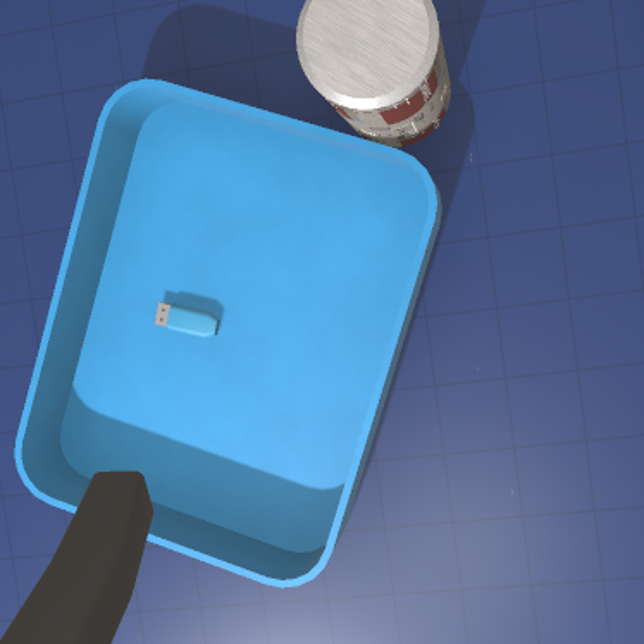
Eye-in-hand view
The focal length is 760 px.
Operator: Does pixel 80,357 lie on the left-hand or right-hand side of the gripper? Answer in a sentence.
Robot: From the hand's current position, pixel 80,357 is to the left.
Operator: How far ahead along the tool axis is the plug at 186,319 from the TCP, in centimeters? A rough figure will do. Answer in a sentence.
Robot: For the fingertips to be even with the plug at 186,319, the arm must advance 30 cm.
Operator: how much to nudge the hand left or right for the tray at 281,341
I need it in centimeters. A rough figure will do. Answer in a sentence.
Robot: In the left-right direction, the tray at 281,341 is displaced from the claw by 6 cm left.
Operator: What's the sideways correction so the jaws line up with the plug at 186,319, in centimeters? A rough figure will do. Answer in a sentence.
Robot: The left-right offset of the plug at 186,319 with respect to the end effector is 12 cm left.
